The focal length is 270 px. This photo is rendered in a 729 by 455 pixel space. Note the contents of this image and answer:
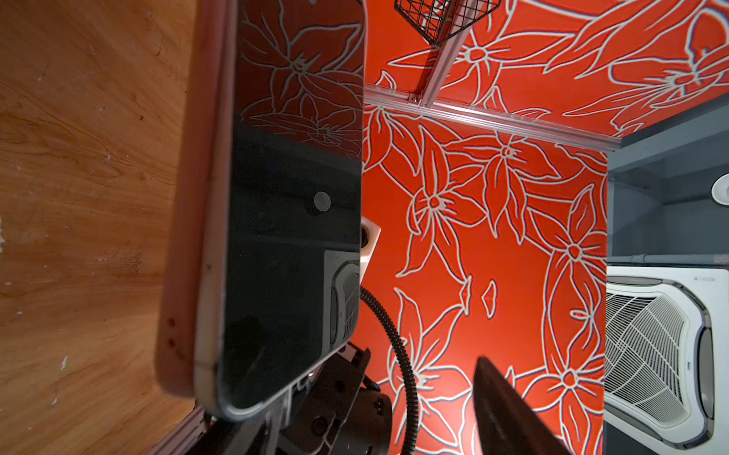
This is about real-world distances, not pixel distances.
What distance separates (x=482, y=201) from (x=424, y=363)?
408mm

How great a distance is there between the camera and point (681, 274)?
4.714 ft

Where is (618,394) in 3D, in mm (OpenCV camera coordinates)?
(1591, 977, 1663)

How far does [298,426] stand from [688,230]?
332.8cm

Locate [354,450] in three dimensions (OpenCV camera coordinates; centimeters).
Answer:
(-0.7, 15.2, 20.3)

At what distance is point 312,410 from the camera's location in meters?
0.14

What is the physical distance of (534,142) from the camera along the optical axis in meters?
0.72

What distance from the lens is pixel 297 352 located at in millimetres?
81

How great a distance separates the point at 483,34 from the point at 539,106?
269mm

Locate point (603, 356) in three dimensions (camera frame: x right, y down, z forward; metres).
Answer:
(0.603, 0.303, 0.669)

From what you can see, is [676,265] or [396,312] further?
[676,265]

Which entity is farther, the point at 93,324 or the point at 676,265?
the point at 676,265

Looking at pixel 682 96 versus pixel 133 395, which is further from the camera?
pixel 682 96

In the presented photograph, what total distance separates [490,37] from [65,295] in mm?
684

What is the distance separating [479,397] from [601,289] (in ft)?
2.77

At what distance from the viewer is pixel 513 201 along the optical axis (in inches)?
27.62

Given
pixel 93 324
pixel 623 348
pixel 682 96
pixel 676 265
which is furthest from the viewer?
pixel 623 348

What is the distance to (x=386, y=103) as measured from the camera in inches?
27.67

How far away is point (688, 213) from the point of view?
6.983ft

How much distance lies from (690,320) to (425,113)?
1.84 meters

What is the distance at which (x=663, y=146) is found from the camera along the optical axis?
189.8 cm

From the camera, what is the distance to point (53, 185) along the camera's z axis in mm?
242

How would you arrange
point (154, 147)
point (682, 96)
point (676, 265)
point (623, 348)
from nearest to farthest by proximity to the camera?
point (154, 147), point (682, 96), point (676, 265), point (623, 348)
